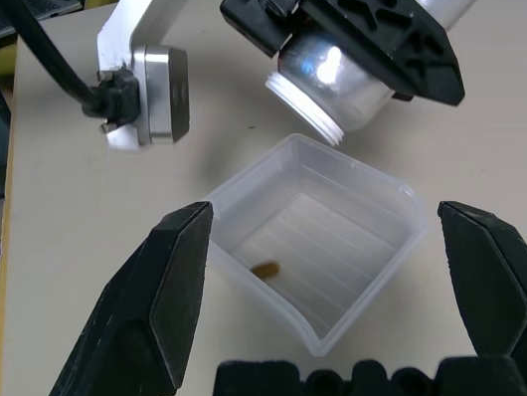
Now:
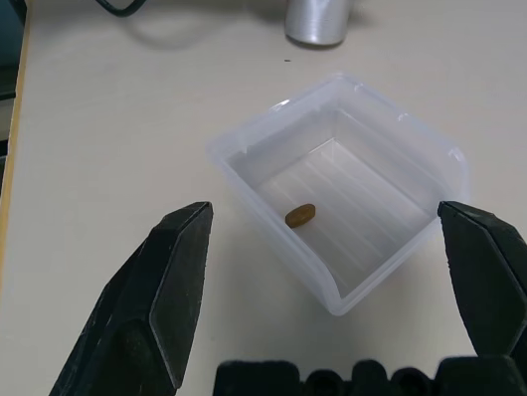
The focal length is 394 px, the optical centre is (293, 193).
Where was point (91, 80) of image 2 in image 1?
[76, 172]
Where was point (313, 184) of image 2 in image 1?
[286, 236]
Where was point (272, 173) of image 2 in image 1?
[248, 232]
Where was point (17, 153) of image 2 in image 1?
[11, 250]
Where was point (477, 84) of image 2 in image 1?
[424, 123]
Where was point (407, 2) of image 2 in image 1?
hidden
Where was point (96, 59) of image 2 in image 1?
[79, 153]
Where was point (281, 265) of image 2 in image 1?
[264, 315]
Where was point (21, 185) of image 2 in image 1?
[16, 279]
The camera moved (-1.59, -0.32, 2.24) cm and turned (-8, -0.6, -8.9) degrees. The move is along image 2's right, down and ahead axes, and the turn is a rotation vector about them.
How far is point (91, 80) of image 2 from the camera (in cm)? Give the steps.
Same point in image 1: (76, 172)
Lens distortion: small
Without the rotation = (76, 172) rotated by (8, 0.6, 8.9) degrees = (87, 83)
Disparity in x = 87 - 91 = -4 px, too small to triangulate
Estimated depth ~ 30.8 cm
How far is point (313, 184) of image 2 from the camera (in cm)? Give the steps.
Same point in image 1: (286, 236)
Lens distortion: small
Without the rotation = (286, 236) rotated by (8, 0.6, 8.9) degrees = (288, 180)
Disparity in x = 288 - 313 = -25 px
Pixels from centre = 288 - 293 = -5 px
Depth = (focal length * move right - pixels from centre * move ahead) / disparity = (394 * (-1.59) - (-5) * 2.24) / (-25) = (-626.46 - (-11.2)) / (-25) = -615.26 / (-25) = 24.6 cm
